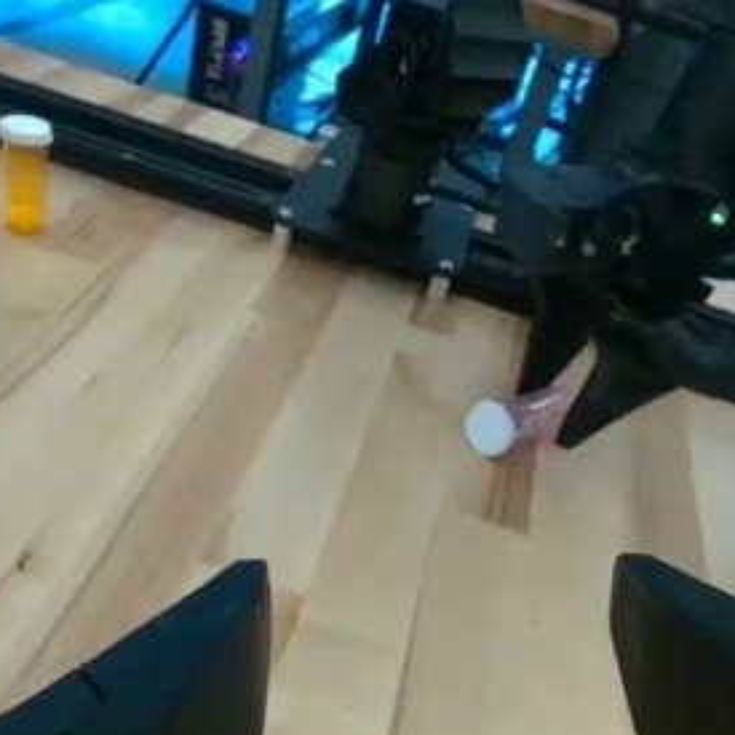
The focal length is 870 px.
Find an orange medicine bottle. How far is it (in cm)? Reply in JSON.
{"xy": [22, 129], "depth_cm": 46.5}
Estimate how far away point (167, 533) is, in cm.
34.9
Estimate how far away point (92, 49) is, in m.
3.059
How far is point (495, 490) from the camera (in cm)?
42.6
